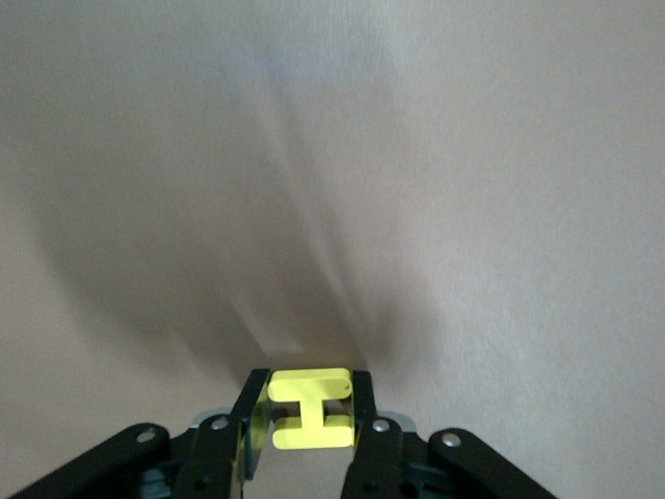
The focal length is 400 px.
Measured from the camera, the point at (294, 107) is 14 centimetres away.
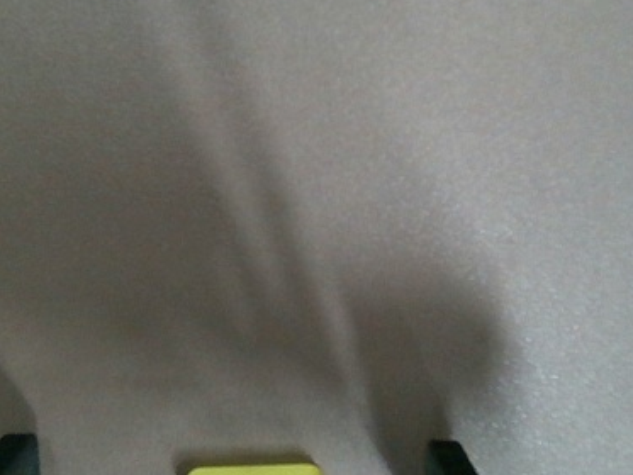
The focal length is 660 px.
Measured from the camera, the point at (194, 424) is 14 centimetres away.
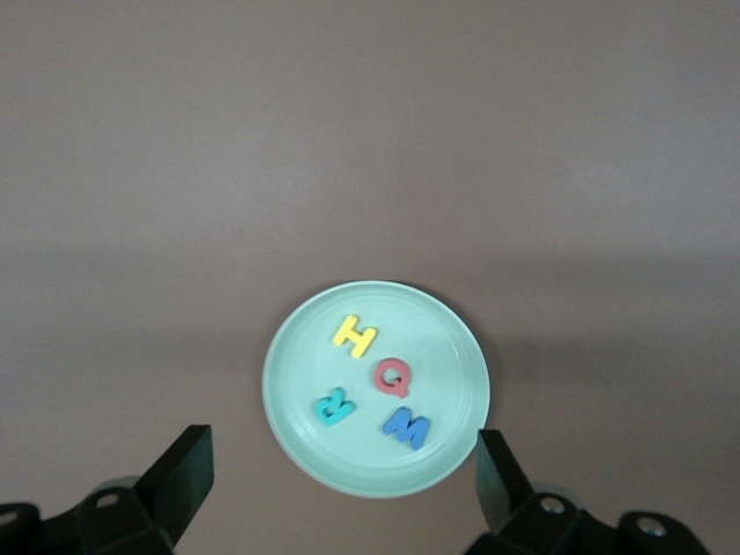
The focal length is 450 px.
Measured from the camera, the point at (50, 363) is 45 centimetres away.
